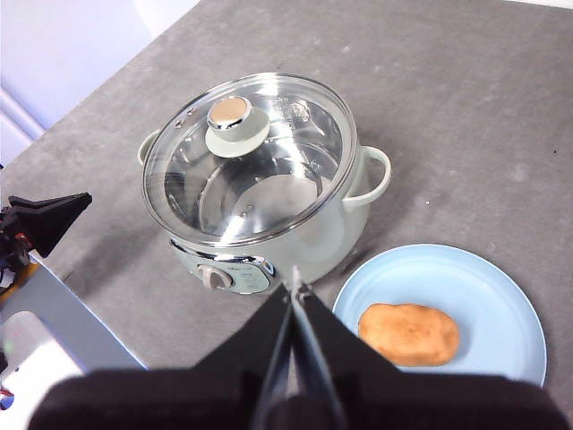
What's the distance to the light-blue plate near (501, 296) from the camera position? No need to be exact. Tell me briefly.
415mm.
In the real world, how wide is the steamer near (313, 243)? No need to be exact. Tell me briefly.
Just about 238mm.
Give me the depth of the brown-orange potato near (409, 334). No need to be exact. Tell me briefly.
About 373mm from the camera.
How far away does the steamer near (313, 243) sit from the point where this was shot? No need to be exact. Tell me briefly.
I'd say 410mm.
